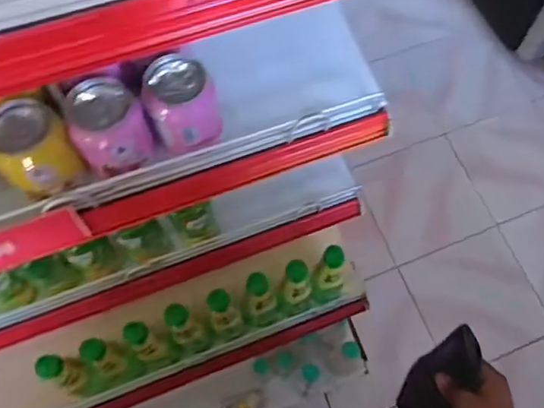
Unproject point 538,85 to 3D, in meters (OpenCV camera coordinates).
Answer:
(0.735, -0.328, 1.514)

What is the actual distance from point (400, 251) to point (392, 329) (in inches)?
7.69

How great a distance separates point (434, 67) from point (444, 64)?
30 mm

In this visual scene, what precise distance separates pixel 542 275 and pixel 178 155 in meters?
1.140

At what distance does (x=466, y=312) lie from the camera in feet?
4.504

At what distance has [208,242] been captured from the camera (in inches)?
30.72

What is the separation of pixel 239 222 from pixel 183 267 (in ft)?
0.337

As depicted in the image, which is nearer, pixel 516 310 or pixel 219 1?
pixel 219 1

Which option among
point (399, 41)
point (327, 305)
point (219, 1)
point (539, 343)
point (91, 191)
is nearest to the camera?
point (219, 1)

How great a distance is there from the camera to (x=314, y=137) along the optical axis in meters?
0.574

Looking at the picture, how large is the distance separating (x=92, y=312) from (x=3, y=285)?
0.484 ft

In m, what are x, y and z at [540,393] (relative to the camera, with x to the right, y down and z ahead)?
(0.630, 0.444, 1.315)

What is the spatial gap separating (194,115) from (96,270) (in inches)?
12.82

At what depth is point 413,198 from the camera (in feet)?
4.721

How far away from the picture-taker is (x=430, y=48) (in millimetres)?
1593

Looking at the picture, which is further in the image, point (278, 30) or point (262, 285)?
point (262, 285)

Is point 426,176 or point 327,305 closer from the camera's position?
point 327,305

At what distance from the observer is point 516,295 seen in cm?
137.2

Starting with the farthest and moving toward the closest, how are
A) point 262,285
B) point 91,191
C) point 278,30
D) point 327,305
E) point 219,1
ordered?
point 327,305 > point 262,285 > point 278,30 > point 91,191 > point 219,1

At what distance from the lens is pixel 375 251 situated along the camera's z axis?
1462 millimetres

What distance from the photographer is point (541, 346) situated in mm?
1332

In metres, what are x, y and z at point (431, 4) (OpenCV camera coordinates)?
(0.444, -0.558, 1.539)

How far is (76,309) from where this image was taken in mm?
794
